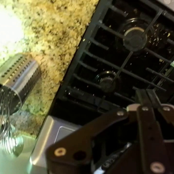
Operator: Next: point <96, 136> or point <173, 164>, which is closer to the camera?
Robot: Point <173, 164>.
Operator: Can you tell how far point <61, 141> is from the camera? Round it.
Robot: Around 10cm.
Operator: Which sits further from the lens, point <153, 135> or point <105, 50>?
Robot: Point <105, 50>.
